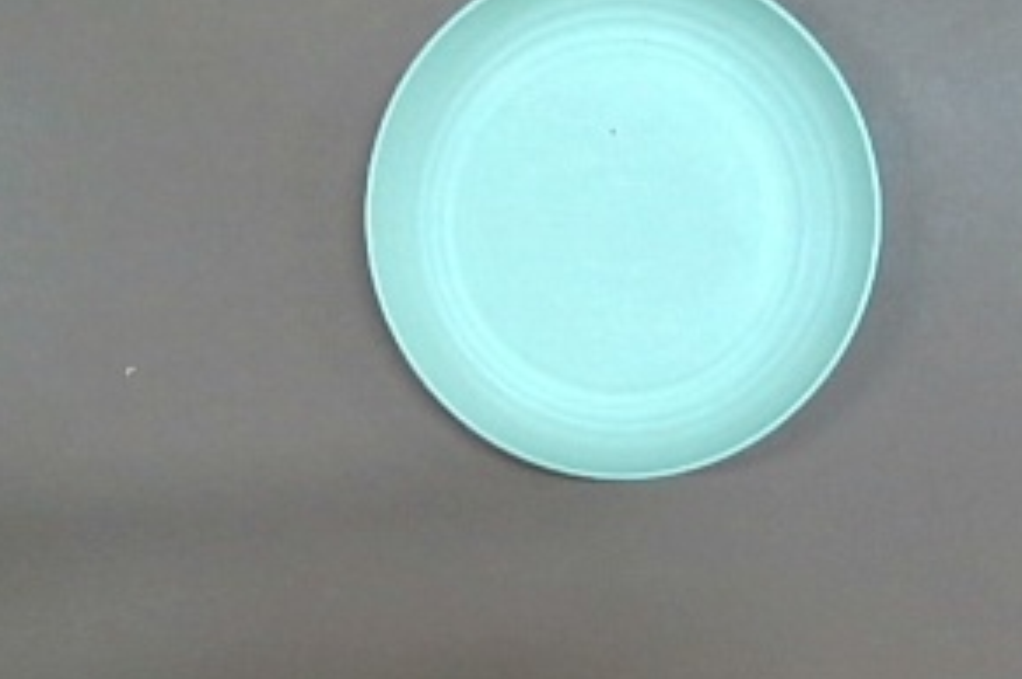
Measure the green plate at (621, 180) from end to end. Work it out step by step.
True span ≈ 22.7 cm
Endpoints: (440, 398), (806, 31)
Span in the image = sqrt((806 - 440)^2 + (398 - 31)^2) = 518 px
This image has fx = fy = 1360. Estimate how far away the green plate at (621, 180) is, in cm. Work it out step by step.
Distance = focal length * true span / span in the image = 1360 * 22.7 / 518 = 59.6 cm
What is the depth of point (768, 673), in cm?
65.1
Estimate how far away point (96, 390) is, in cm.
63.2
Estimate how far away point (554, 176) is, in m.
0.607
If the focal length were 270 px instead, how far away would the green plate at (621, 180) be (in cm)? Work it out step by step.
Distance = focal length * true span / span in the image = 270 * 22.7 / 518 = 11.8 cm
